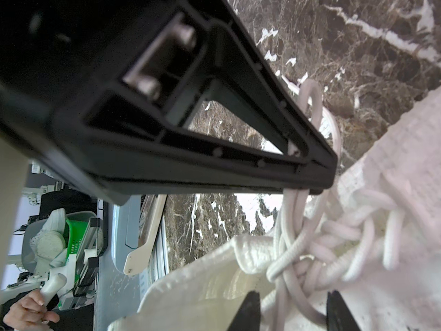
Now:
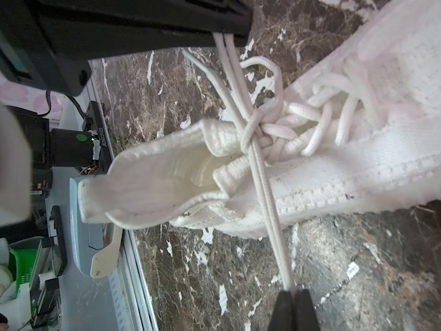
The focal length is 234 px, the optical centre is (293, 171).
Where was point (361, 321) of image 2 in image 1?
out of view
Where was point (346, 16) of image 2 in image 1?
[423, 66]
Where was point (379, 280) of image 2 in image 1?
out of view
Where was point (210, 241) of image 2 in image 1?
hidden
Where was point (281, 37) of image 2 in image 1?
[339, 76]
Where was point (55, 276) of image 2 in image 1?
[96, 255]
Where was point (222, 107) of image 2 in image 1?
hidden
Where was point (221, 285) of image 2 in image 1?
hidden
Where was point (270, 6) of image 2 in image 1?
[331, 40]
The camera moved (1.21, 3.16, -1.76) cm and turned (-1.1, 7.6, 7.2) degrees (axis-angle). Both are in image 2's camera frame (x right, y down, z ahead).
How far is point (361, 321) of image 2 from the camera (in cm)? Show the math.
Match in image 1: out of view, so can't triangulate
Depth ~ 14.9 cm
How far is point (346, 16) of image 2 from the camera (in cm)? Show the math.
Match in image 1: (423, 66)
Lens distortion: small, but non-square pixels can throw off triangulation
Depth ~ 15.7 cm
